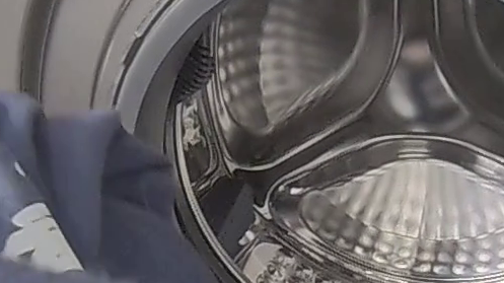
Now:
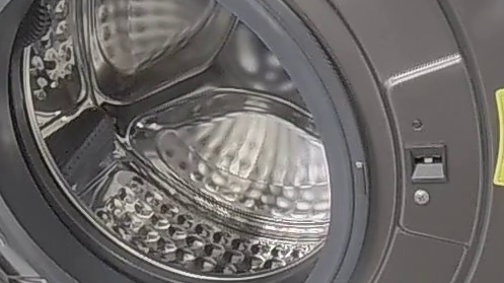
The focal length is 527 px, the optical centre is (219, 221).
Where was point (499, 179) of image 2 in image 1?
out of view
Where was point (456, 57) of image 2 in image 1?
out of view
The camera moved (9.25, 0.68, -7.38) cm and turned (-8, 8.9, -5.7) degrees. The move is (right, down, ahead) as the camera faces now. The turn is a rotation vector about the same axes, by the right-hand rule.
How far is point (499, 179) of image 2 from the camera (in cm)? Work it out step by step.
In image 1: out of view, so can't triangulate
Depth ≈ 25.1 cm
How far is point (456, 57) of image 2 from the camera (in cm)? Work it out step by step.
In image 1: out of view, so can't triangulate
Depth ≈ 23.2 cm
